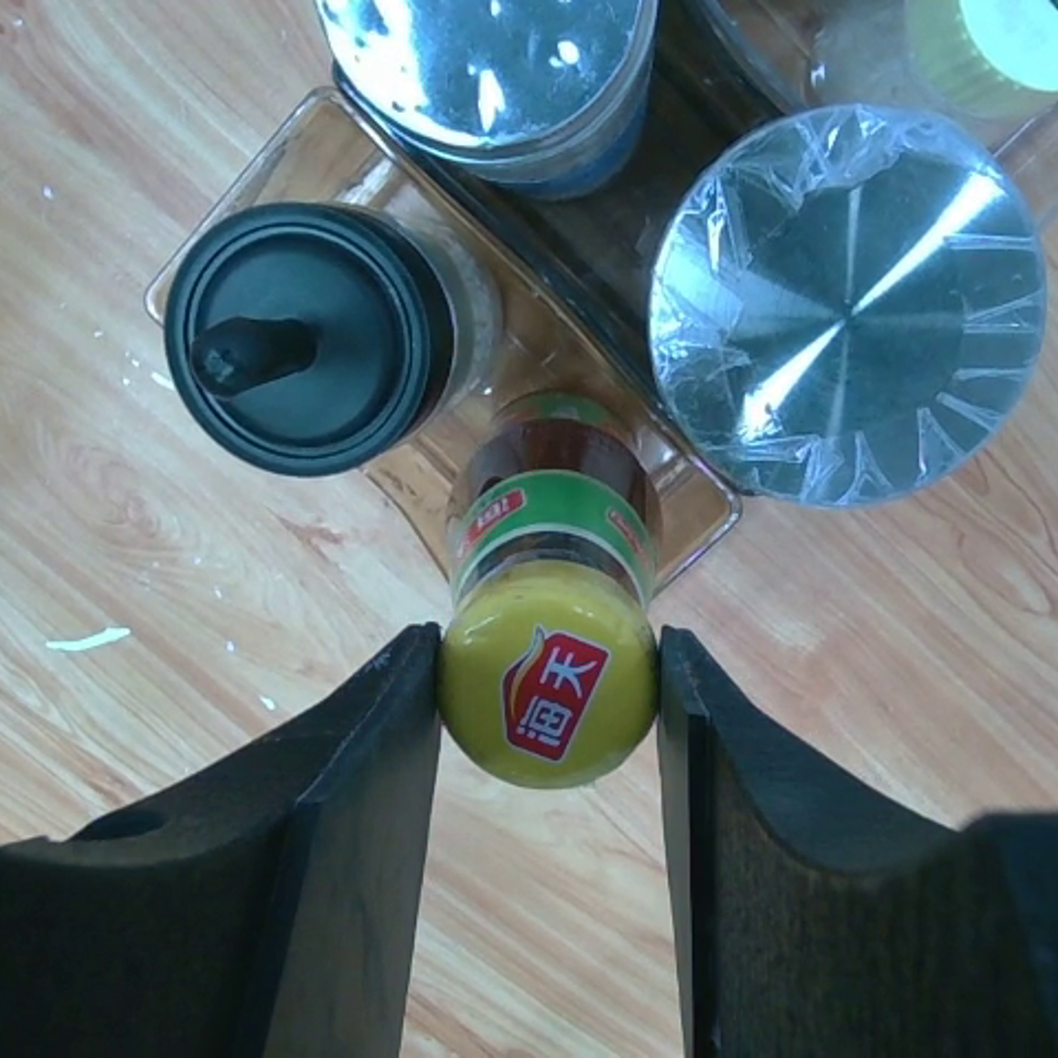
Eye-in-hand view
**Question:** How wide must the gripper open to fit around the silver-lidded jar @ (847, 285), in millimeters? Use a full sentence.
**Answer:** Measured across, the silver-lidded jar @ (847, 285) comes to 67 mm.

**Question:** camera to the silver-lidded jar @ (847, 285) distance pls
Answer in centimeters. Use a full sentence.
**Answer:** From where the picture was taken, the silver-lidded jar @ (847, 285) is about 16.0 cm away.

